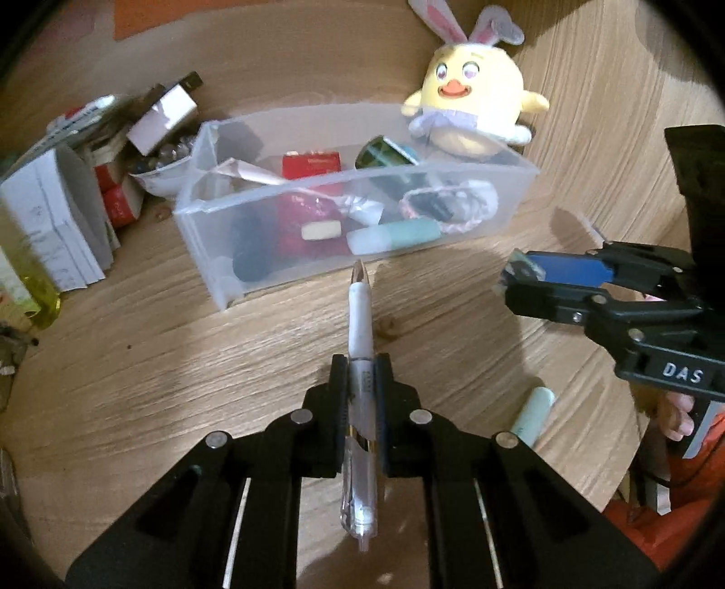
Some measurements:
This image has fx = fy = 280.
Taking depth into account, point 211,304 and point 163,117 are 19.5 cm apart.
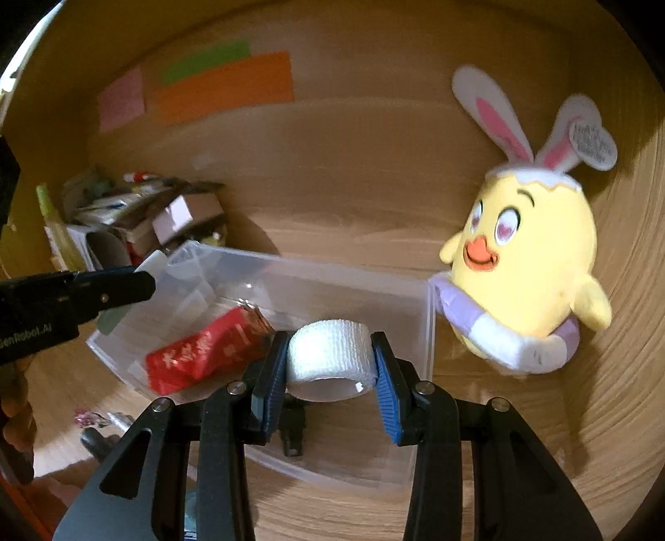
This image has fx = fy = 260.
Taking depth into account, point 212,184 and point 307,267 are 19.9 cm apart.
